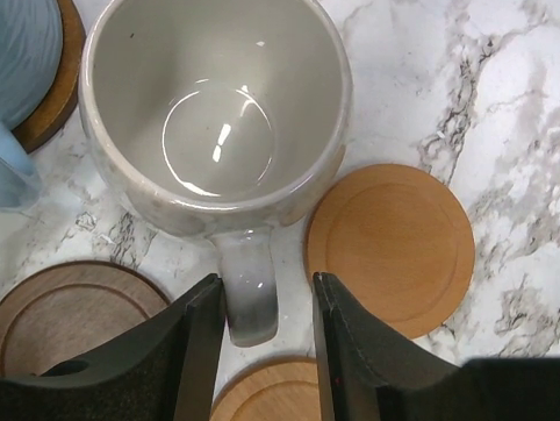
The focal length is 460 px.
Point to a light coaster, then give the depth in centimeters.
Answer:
(390, 248), 22.9 centimeters

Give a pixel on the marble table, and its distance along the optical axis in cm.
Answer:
[543, 79], 25.4 cm

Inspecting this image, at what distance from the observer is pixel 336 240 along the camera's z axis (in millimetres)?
225

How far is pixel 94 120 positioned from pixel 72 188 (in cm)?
9.8

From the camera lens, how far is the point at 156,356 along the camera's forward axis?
80 mm

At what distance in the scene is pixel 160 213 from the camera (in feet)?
0.45

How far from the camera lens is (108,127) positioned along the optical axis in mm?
133

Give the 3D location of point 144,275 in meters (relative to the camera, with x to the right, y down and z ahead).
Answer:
(-0.064, 0.031, 0.216)

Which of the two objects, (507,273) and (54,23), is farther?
(507,273)

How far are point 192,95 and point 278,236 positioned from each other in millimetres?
79

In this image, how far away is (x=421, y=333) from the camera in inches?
8.96

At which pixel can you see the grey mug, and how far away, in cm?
[215,91], 21.6 cm

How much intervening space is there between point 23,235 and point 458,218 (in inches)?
8.34

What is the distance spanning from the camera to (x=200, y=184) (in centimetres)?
21.3

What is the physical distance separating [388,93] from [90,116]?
0.16 meters

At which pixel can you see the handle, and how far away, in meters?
(249,302), 0.141 meters

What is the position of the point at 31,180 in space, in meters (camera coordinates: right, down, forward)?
(-0.092, -0.011, 0.171)

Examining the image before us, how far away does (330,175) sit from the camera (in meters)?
0.15

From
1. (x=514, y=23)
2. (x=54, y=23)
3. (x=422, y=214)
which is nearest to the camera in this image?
(x=54, y=23)

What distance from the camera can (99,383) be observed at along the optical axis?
6.0cm

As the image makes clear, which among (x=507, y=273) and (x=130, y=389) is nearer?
(x=130, y=389)
